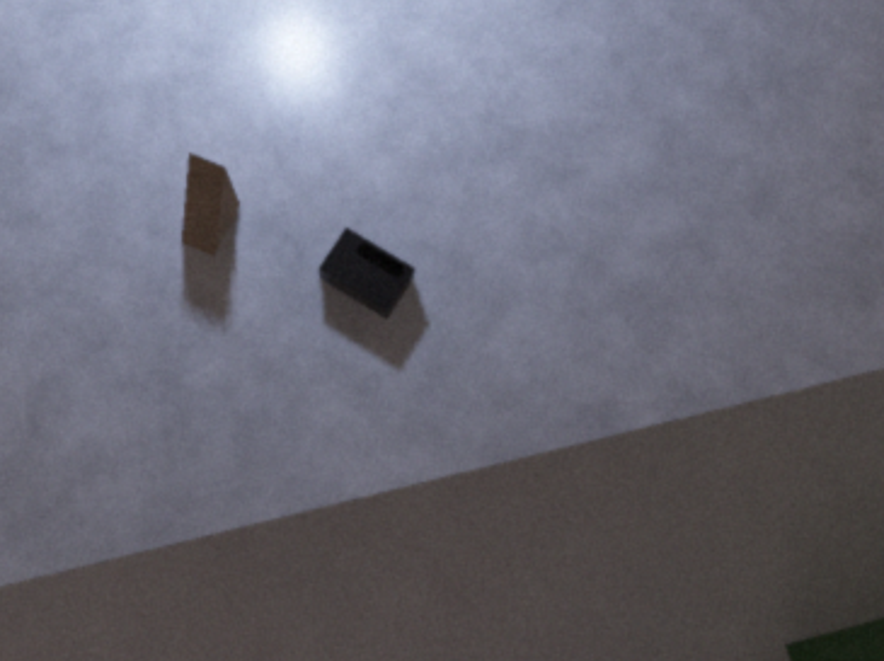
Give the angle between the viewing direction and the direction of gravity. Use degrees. about 13°
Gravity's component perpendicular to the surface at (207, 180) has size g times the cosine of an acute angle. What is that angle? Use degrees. about 59°
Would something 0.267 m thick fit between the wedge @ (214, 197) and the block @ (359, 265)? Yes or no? no
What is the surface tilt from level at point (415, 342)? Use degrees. about 0°
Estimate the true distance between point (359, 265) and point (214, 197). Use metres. about 0.208 m
